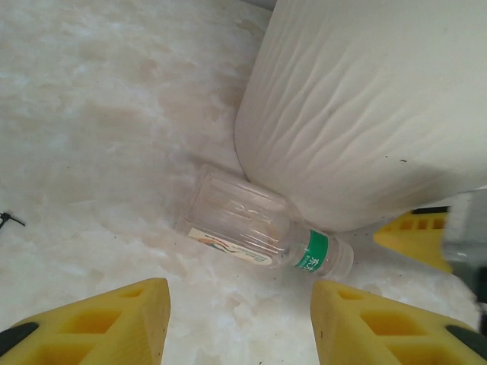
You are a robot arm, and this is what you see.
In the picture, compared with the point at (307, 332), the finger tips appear higher.
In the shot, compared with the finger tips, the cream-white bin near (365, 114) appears higher.
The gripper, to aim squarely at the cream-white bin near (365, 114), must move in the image up.
